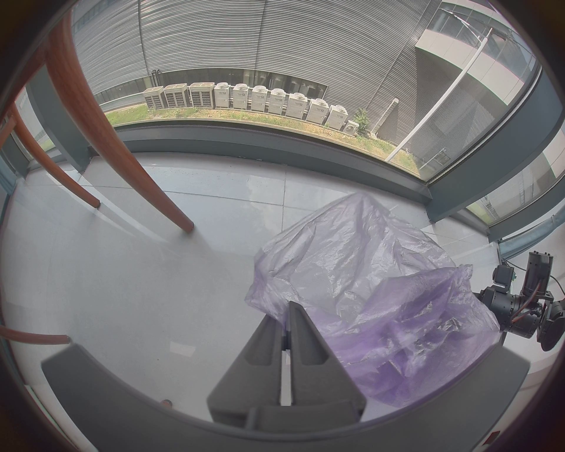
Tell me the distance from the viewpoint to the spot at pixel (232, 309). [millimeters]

That's 271 millimeters.

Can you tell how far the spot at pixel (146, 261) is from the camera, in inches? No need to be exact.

Roughly 10 inches.

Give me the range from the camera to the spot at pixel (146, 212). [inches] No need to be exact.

Depth: 12 inches.

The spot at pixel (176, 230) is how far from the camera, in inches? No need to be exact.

Roughly 12 inches.

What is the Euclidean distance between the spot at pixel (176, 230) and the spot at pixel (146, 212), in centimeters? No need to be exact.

Roughly 11 centimeters in a straight line.

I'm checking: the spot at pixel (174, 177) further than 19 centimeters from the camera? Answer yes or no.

Yes

